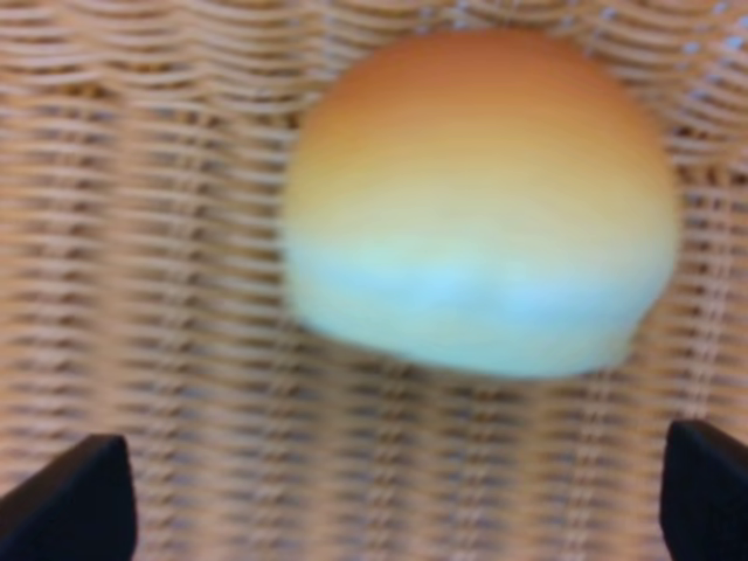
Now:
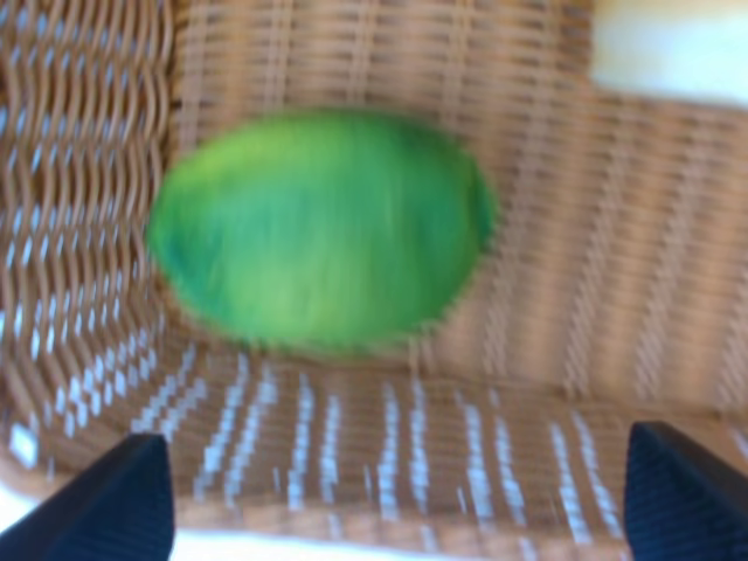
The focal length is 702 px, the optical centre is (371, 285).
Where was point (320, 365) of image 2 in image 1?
out of view
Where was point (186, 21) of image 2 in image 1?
out of view
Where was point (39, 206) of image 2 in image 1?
out of view
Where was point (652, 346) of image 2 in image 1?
out of view
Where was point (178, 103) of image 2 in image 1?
out of view
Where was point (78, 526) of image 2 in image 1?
on the gripper
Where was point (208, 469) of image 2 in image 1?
out of view
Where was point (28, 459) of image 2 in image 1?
out of view
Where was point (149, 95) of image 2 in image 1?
out of view
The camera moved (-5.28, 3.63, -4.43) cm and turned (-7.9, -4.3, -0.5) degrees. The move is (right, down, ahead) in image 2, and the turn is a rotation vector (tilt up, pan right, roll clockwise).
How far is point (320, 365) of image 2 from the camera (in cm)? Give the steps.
Match in image 1: out of view, so can't triangulate
Depth by eye ≈ 22.9 cm
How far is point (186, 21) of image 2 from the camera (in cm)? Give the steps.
Match in image 1: out of view, so can't triangulate
Depth by eye ≈ 20.4 cm
